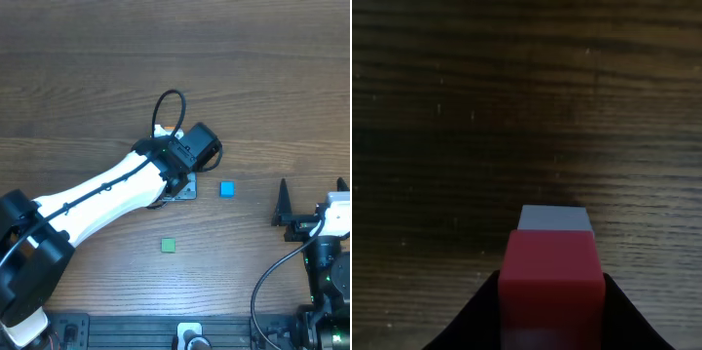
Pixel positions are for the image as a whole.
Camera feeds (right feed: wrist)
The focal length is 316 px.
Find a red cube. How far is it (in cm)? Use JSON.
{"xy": [552, 285], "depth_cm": 7.5}
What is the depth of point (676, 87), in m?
0.119
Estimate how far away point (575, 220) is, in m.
0.115
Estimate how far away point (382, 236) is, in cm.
13.2
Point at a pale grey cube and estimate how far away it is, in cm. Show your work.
Pixel: (554, 219)
Edges: (520, 217), (588, 218)
Span in pixels = √((588 - 520)² + (218 - 217)²) = 68 px
True span ≈ 2.5 cm
Distance from the camera = focal length · true span / span in pixels = 316 · 2.5 / 68 = 11.6 cm
